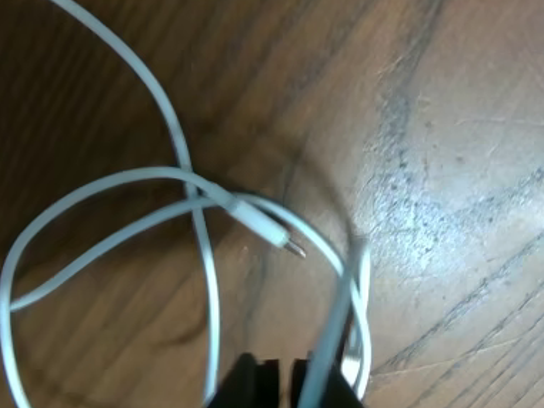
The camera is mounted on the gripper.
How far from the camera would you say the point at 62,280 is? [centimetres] 14.5
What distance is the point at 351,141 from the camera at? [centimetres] 13.0
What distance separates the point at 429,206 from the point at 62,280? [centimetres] 11.4
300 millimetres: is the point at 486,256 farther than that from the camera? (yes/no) No
